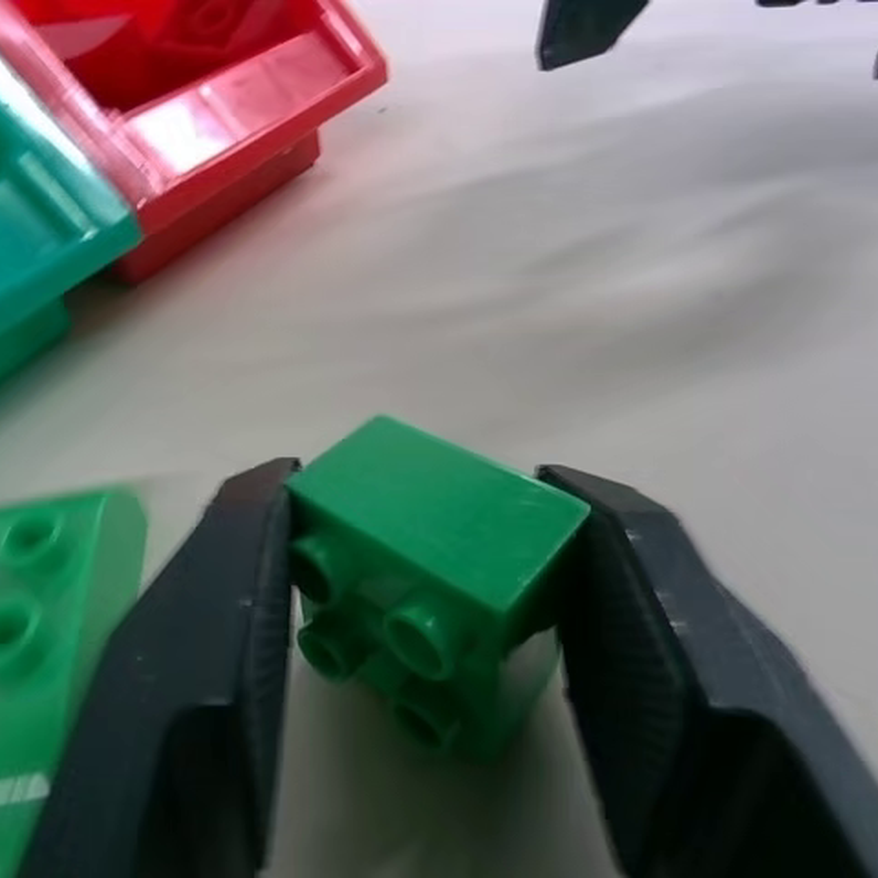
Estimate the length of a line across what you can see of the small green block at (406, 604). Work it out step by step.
Actual span ≈ 3.4 cm
Opposite edges: (371, 688), (472, 453)
Apparent span = sqrt((472 - 371)^2 + (688 - 453)^2) = 256 px
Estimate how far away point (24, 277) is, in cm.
14.4
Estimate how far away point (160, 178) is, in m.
0.177
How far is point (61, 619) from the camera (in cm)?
10.0
